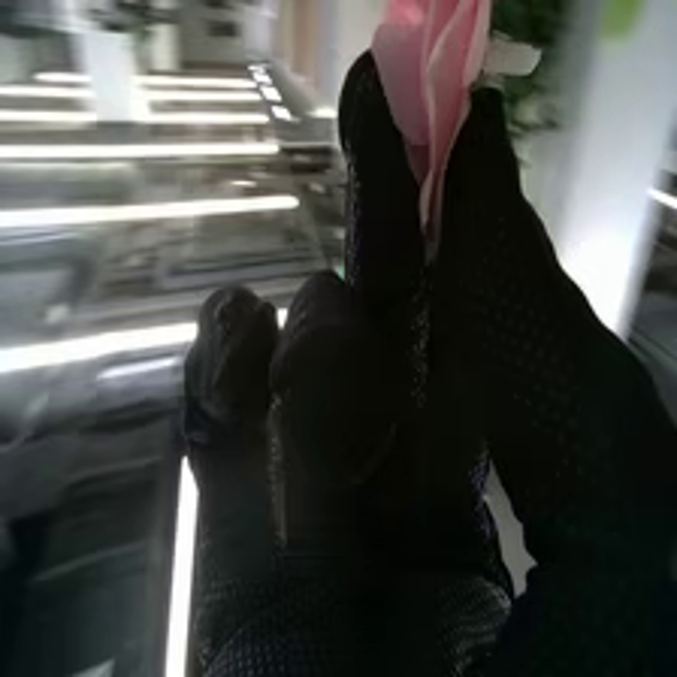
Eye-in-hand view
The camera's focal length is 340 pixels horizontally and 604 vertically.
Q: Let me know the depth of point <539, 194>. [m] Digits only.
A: 2.556
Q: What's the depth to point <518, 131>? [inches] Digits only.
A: 98.6
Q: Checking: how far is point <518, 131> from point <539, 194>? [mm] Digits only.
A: 316
